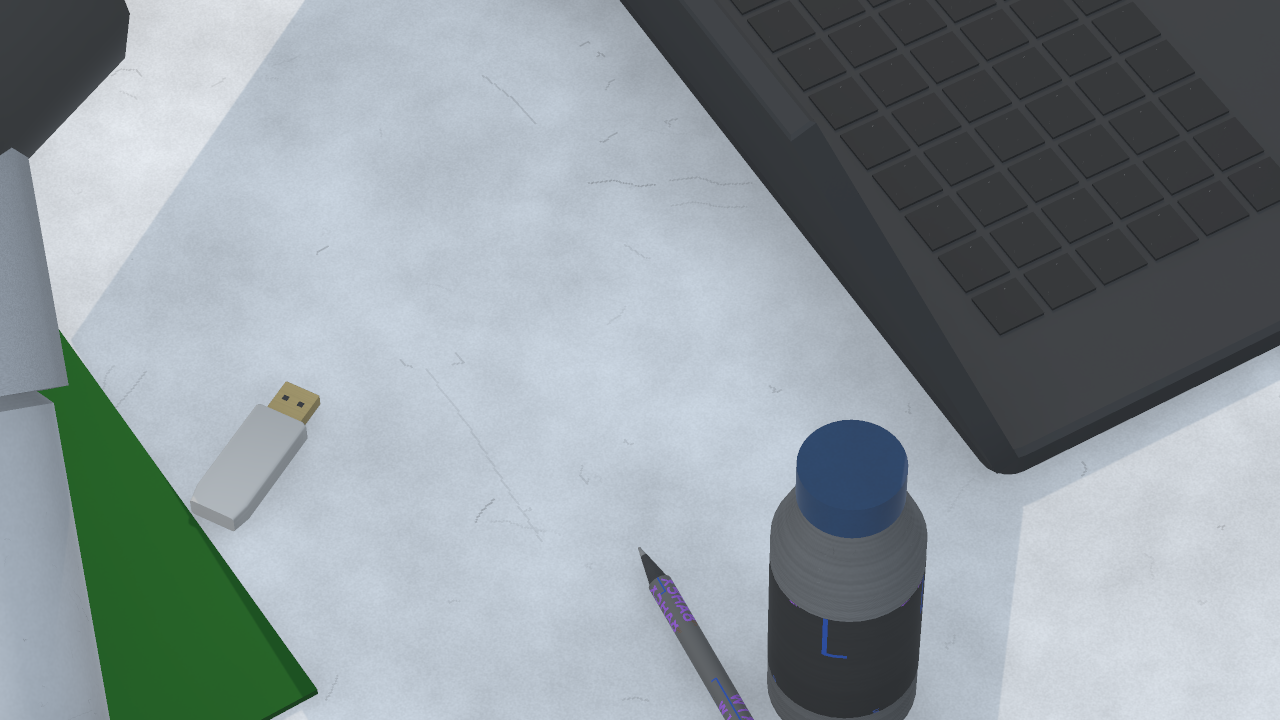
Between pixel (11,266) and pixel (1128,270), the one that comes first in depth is pixel (11,266).
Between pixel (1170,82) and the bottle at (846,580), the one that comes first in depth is the bottle at (846,580).
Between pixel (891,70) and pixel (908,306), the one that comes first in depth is pixel (908,306).
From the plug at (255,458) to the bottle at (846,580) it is 209 millimeters.
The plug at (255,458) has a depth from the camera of 1236 millimeters.
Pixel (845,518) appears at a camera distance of 1104 millimeters.
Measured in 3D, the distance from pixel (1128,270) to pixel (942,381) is 119 millimeters.
